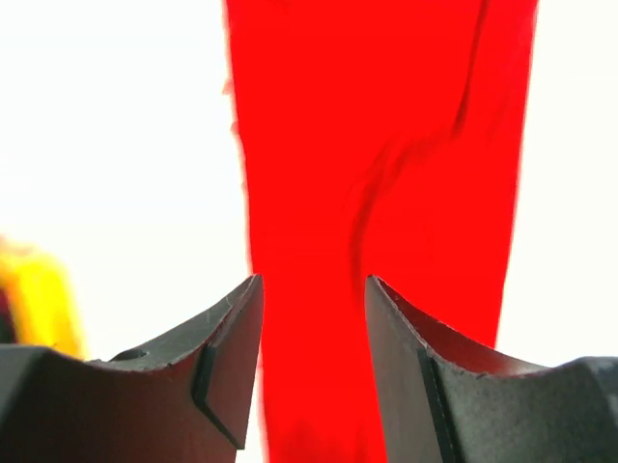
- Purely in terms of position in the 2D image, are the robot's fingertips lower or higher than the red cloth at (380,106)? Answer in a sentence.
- In the 2D image, the robot's fingertips appear lower than the red cloth at (380,106).
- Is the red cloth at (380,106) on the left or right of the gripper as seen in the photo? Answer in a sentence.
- The red cloth is positioned to the gripper's right.
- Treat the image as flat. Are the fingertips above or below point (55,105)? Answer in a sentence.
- The fingertips appear below point (55,105) in the image.
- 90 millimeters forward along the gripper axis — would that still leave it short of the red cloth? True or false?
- true
